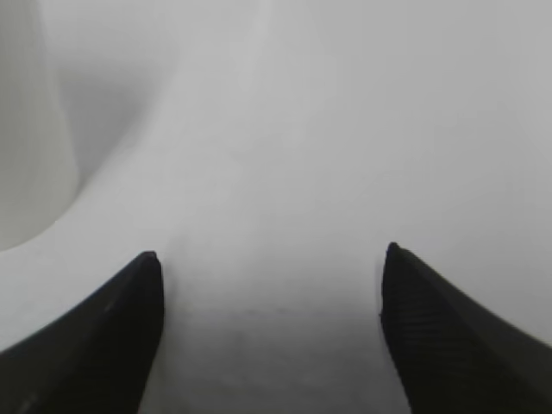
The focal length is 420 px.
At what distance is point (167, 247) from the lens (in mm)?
136

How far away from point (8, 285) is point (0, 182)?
33mm

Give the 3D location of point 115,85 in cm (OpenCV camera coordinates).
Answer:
(-7.1, -4.6, 18.4)

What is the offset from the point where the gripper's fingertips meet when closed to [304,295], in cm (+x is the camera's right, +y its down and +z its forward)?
(0.9, 0.6, 0.7)

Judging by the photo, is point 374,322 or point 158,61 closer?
point 374,322

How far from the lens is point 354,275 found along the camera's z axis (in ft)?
0.44

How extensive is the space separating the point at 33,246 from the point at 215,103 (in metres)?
0.09

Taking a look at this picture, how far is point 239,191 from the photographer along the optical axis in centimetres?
15.2

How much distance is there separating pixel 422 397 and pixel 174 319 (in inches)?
2.66

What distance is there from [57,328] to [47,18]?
19.0cm

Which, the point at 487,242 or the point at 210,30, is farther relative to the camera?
the point at 210,30

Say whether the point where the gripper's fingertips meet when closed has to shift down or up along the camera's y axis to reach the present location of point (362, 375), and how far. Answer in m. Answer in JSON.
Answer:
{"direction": "down", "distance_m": 0.024}

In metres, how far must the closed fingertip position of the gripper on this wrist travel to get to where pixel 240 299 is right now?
0.01

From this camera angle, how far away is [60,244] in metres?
0.13

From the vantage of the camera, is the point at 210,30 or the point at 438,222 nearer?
the point at 438,222

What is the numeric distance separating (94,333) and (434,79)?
0.18 m

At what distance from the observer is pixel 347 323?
0.12 m

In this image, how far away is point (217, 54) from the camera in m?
0.20

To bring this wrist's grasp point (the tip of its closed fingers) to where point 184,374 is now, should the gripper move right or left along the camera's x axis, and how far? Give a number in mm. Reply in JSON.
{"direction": "left", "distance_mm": 24}

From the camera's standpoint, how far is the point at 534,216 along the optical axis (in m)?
0.15

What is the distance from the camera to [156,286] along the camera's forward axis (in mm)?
112

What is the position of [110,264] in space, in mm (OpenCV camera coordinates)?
(-52, 23, 131)

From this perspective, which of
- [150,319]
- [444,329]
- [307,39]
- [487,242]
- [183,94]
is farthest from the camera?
[307,39]

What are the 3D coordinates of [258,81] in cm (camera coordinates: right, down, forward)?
(-0.9, -5.0, 19.2)

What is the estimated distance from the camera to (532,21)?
237mm

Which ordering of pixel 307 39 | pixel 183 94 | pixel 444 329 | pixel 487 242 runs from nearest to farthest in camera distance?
1. pixel 444 329
2. pixel 487 242
3. pixel 183 94
4. pixel 307 39

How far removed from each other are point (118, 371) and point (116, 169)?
0.08 m
